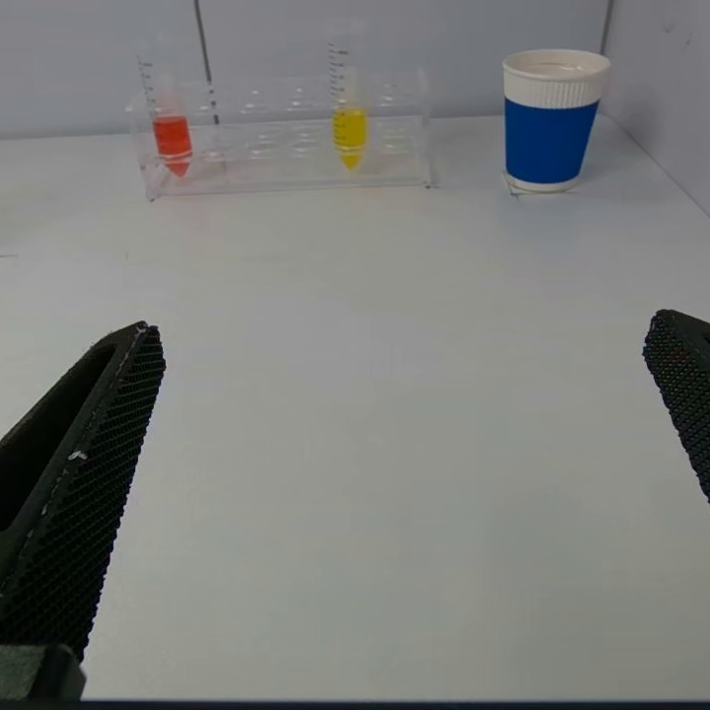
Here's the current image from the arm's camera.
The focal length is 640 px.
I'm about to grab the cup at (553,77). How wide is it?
2.5 in wide.
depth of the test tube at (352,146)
I'd estimate 20.2 in.
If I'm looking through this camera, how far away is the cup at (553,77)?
Depth: 17.4 in.
